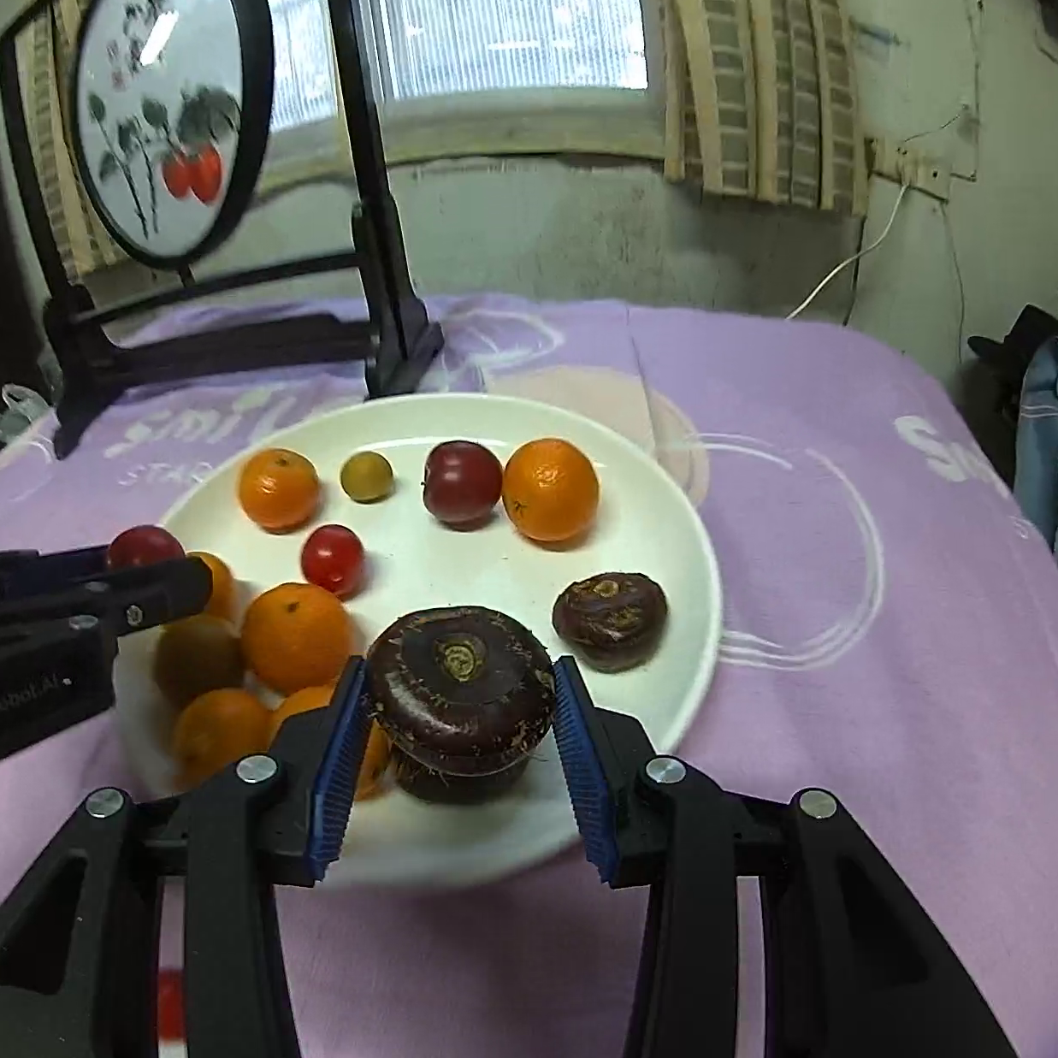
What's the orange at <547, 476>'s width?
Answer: 4.2 centimeters
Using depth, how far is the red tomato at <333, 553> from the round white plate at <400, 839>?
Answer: 11.8 centimeters
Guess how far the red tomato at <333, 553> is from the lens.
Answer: 21.6 centimeters
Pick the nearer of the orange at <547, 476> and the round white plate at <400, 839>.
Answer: the round white plate
